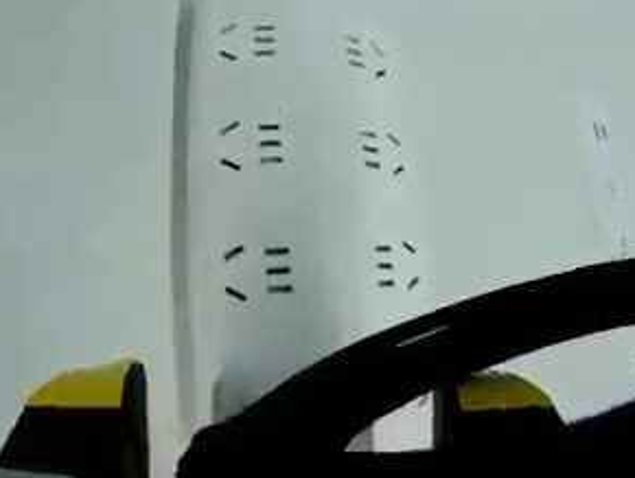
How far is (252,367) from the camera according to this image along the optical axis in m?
0.161

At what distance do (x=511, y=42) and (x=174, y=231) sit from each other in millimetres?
247

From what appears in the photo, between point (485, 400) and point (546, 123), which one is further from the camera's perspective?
point (546, 123)

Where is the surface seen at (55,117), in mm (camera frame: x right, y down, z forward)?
(-107, -47, 163)

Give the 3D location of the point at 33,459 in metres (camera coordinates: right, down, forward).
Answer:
(-0.056, 0.047, 0.074)

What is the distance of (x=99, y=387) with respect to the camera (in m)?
0.105

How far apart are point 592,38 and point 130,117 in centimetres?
37.1

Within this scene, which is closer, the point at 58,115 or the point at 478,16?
the point at 58,115

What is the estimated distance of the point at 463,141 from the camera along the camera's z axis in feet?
0.767

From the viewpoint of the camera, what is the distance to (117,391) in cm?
10.4

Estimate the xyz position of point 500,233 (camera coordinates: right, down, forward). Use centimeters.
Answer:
(9.5, -0.1, 22.9)

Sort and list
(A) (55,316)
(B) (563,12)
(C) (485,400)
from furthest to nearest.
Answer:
(B) (563,12) > (A) (55,316) > (C) (485,400)

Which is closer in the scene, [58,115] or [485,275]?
[58,115]

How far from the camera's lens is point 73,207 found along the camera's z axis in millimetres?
160

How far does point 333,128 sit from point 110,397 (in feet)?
0.430

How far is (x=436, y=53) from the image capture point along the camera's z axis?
244 mm

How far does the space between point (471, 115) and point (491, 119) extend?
0.049 ft

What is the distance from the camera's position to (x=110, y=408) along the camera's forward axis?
96mm

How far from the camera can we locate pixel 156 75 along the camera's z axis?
18.2 cm

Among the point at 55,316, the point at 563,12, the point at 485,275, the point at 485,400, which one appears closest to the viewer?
the point at 485,400

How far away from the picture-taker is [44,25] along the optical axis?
167 mm

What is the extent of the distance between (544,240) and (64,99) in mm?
252

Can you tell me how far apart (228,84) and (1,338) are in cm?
13.6
